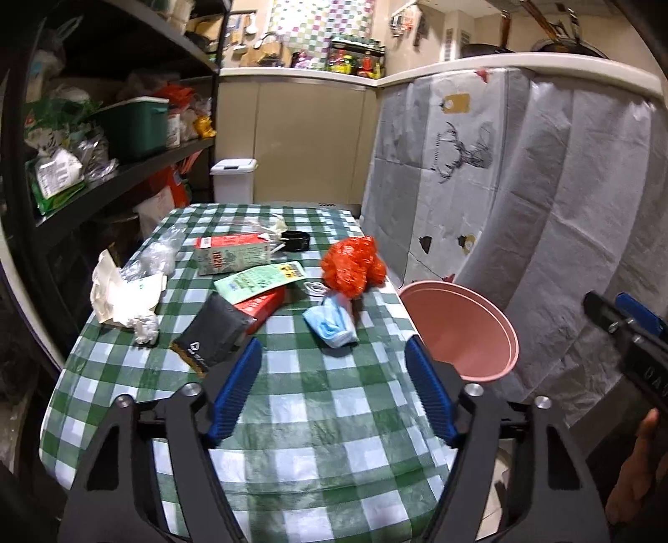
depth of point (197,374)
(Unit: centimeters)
It's roughly 22.3 cm from the lens.
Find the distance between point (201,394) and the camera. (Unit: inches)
Point (201,394) sits about 2.6 in away.
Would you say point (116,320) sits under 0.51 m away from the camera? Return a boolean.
True
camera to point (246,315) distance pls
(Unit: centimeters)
It's about 26.1 cm away.
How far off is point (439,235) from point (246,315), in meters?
That's roughly 0.630 m.
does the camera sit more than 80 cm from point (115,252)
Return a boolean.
False
